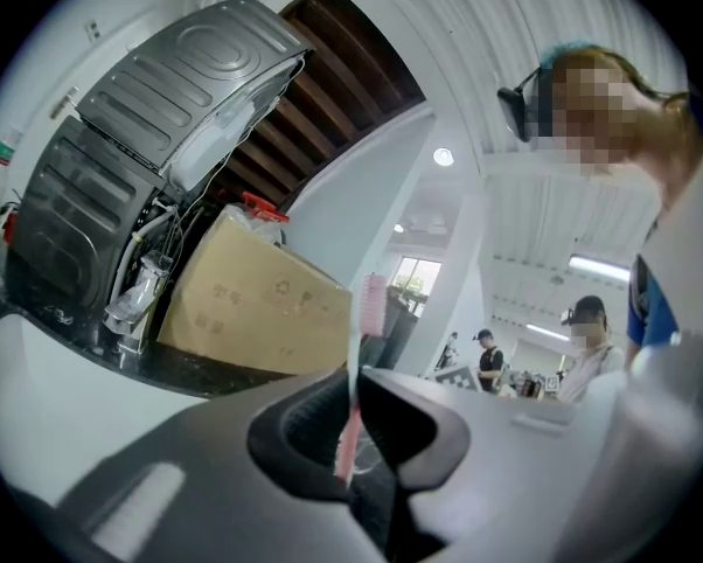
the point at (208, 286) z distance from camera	0.9 ft
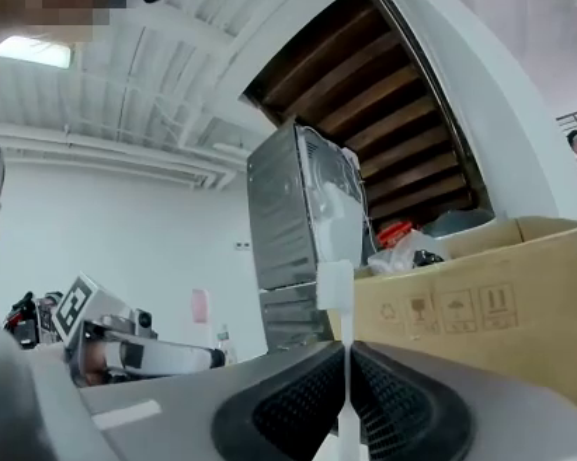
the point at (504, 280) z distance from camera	0.6 ft
